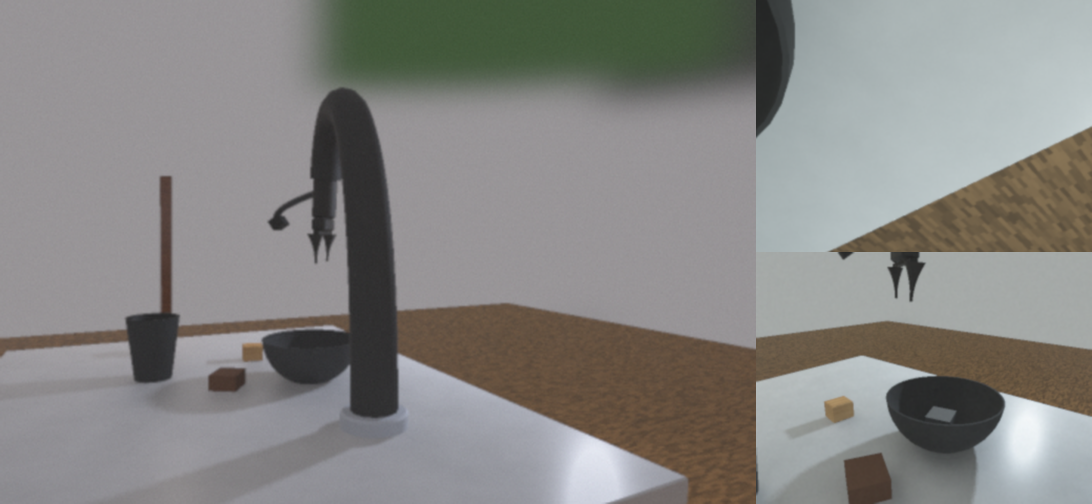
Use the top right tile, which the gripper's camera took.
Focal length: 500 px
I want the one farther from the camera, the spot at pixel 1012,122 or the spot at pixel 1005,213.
The spot at pixel 1005,213.
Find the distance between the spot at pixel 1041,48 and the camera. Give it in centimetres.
About 28.8 cm.
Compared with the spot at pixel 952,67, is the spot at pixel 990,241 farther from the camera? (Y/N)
Y.
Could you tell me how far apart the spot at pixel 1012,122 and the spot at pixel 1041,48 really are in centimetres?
About 6.0 cm.
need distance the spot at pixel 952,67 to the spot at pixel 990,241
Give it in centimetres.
About 130.7 cm.
